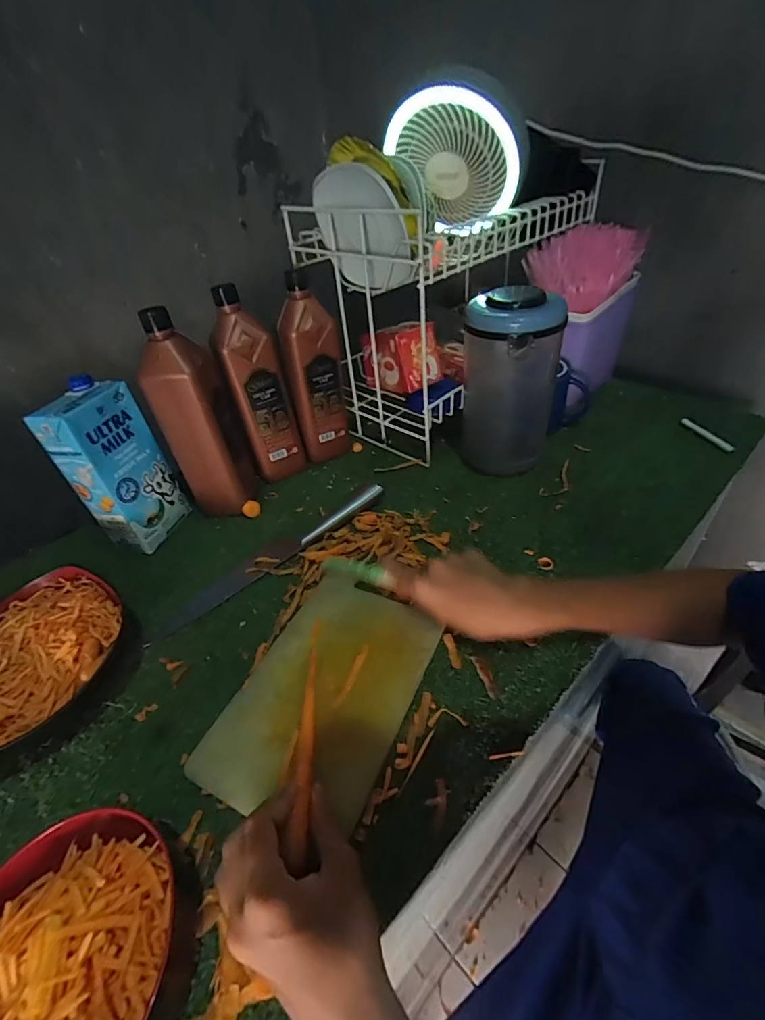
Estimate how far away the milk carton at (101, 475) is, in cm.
54.5
